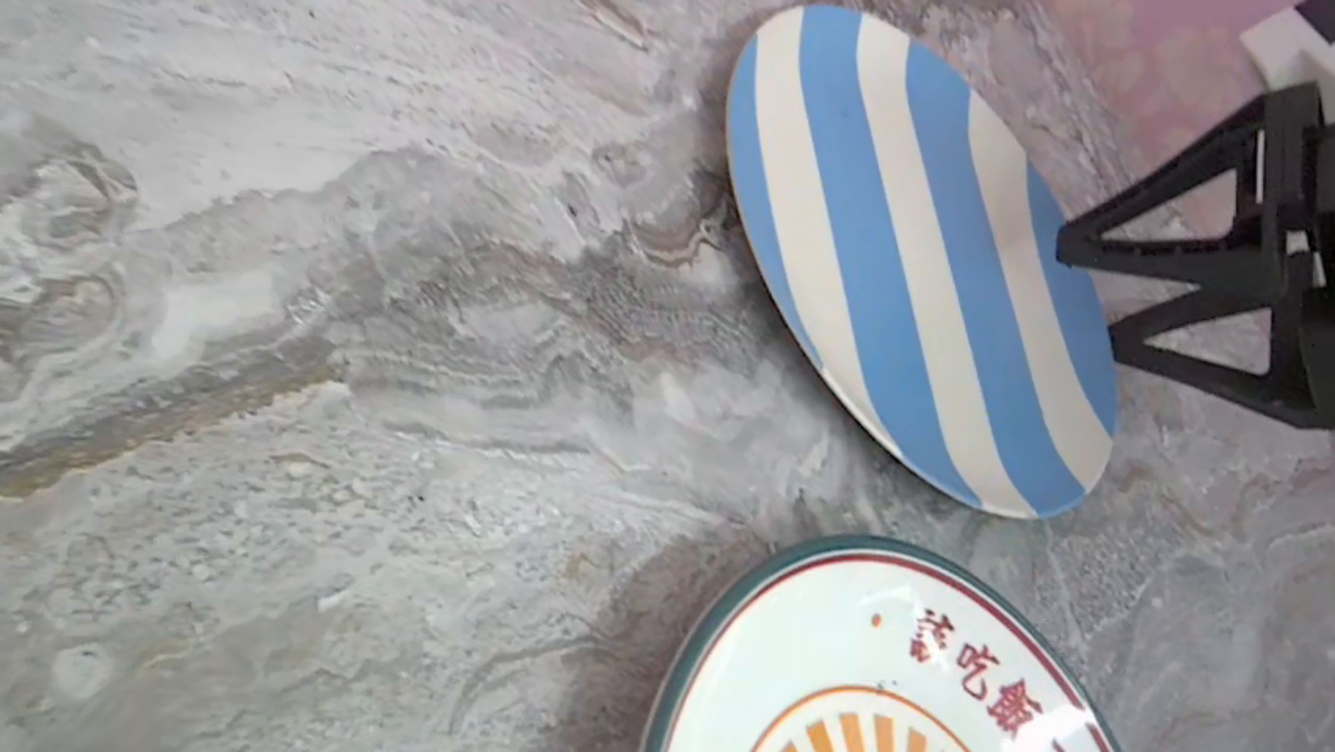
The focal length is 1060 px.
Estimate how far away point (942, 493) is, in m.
0.367
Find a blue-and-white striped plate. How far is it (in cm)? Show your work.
Location: (896, 208)
Endpoints: (768, 21), (1075, 503)
Apparent span = √((1075 − 768)² + (503 − 21)²) = 571 px
Actual span ≈ 20.5 cm
Depth = focal length × actual span ÷ apparent span = 1060 × 20.5 ÷ 571 = 38.1 cm
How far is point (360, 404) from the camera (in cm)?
25.7
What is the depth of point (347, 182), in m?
0.279
